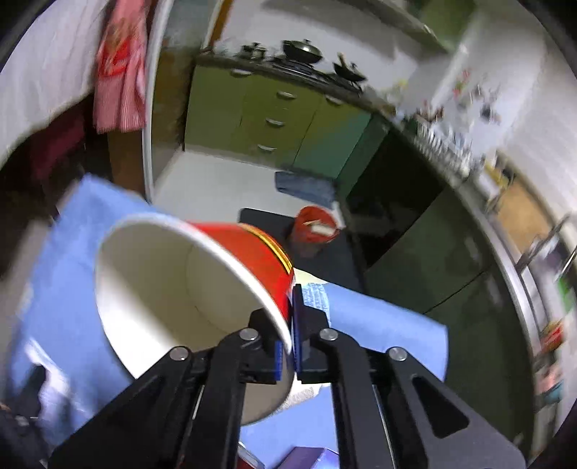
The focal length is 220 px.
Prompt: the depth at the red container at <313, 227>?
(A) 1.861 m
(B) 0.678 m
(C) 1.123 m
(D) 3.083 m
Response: (C)

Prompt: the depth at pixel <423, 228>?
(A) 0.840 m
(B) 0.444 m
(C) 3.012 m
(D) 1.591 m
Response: (A)

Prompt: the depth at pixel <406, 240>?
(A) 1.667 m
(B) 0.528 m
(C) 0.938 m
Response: (C)

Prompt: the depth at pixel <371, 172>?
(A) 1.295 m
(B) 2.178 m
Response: (A)

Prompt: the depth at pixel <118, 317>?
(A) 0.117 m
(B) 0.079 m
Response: (A)

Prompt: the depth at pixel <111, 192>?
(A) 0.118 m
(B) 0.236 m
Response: (B)

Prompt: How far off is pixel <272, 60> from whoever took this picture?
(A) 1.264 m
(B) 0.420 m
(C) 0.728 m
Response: (A)

